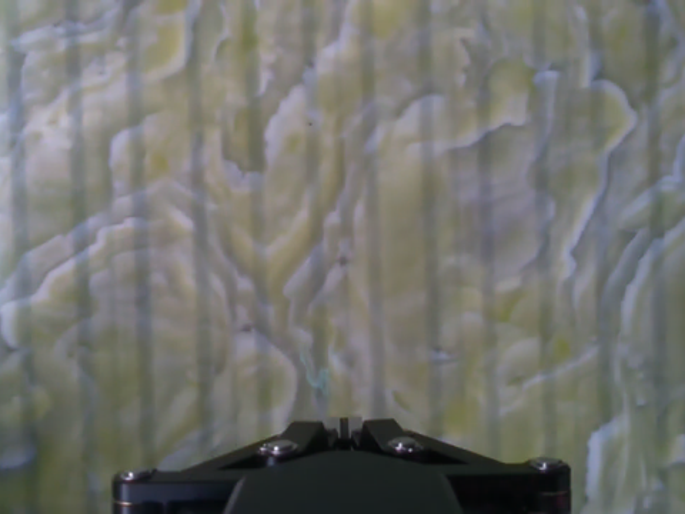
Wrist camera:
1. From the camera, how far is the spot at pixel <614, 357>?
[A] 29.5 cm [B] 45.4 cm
B
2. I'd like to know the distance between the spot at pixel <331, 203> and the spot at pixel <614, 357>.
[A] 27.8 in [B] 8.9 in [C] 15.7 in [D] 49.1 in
B
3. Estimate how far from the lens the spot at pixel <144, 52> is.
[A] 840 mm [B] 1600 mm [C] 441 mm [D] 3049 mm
C
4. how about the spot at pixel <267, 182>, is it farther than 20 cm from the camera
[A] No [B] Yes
B
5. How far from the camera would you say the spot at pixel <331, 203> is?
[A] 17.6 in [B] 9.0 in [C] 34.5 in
A
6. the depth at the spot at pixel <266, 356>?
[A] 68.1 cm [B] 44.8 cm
B
